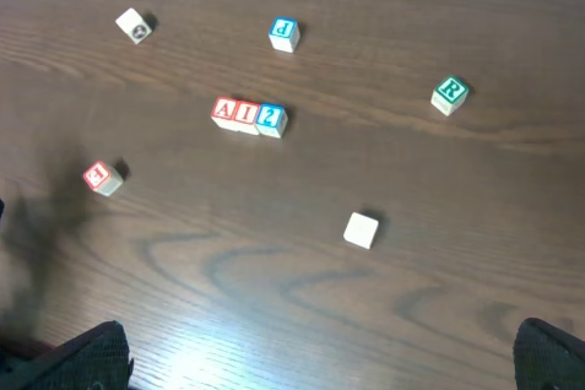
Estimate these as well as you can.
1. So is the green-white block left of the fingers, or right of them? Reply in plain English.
The side of the gripper that the green-white block is on is the right.
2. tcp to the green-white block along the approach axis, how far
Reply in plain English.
In the pointing direction, the distance still to close between the jaws and the green-white block is 41.3 centimeters.
